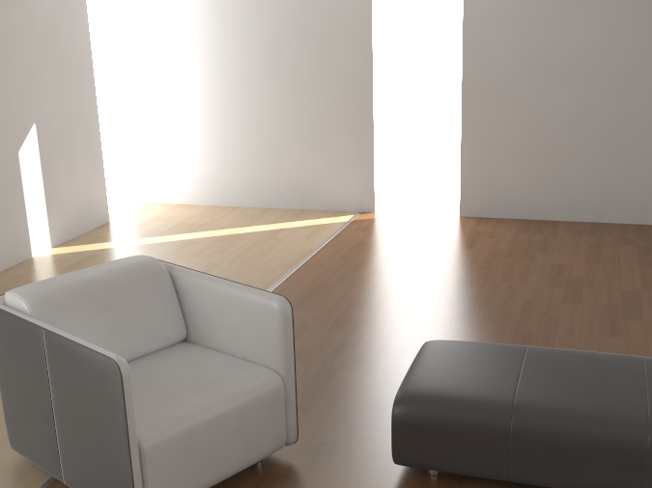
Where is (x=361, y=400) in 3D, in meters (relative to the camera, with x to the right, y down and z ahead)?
(0.16, 0.69, 3.77)

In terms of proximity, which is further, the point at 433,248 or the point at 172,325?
the point at 433,248

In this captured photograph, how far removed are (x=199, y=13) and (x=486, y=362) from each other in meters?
4.81

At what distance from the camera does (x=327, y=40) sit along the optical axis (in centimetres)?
686

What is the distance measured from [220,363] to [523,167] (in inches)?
159

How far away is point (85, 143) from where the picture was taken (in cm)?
672

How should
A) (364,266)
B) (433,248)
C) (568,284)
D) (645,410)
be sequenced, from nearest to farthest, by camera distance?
1. (645,410)
2. (568,284)
3. (364,266)
4. (433,248)

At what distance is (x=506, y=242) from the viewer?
242 inches

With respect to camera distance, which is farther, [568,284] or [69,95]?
[69,95]

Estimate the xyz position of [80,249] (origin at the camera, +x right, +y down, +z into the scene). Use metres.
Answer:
(-1.82, 0.04, 6.31)

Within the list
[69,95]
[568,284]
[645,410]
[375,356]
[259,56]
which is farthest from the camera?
[259,56]

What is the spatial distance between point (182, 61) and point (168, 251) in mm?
1953

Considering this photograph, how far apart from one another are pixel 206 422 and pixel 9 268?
3.50m

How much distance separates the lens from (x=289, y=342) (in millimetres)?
3154

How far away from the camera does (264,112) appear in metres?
7.19

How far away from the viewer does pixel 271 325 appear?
10.4 ft

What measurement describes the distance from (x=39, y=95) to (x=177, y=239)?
4.72 feet

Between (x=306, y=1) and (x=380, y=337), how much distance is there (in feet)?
11.1

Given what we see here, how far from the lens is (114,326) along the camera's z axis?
3278mm

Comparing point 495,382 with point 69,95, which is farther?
point 69,95

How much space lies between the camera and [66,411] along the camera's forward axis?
2904 millimetres

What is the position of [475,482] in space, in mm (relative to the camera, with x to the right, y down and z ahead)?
(543, 868, 3107)

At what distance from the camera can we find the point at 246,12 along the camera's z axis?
700 centimetres
